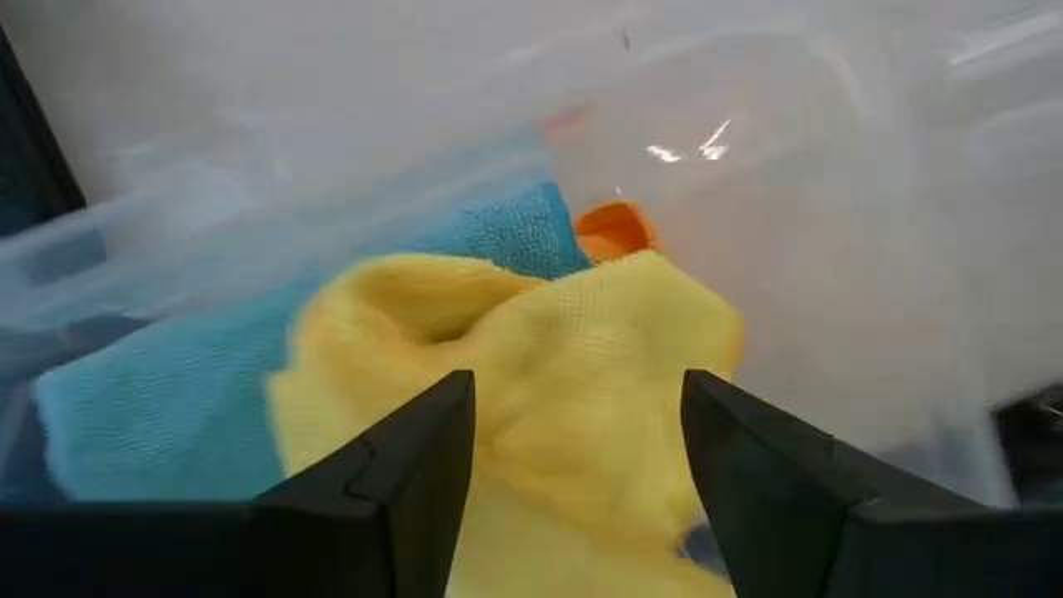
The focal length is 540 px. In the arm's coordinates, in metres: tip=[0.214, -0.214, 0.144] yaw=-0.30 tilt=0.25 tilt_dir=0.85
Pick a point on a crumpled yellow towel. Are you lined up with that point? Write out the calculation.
Crumpled yellow towel: at (550, 414)
Going straight down, the gripper lands at: (562, 362)
Gap right in the picture ≈ -0.003 m
Gap up in the picture ≈ -0.013 m
Picture right, in the arm's axes = (cos(yaw), sin(yaw)) = (cos(-0.30), sin(-0.30)) = (0.955, -0.296)
Picture up, in the arm's axes = (-sin(yaw), cos(yaw)) = (0.296, 0.955)
Move = gap right × picture right + gap up × picture up = -0.003 × (0.955, -0.296) + (-0.013) × (0.296, 0.955) = (-0.007, -0.012) m
Target = tip + move = (0.214, -0.214) + (-0.007, -0.012) = (0.207, -0.226) m
Distance to move = √((-0.007)² + (-0.012)²) = 0.014 m
Lined up (within 0.02 m)? 0.014 < 0.02, so yes
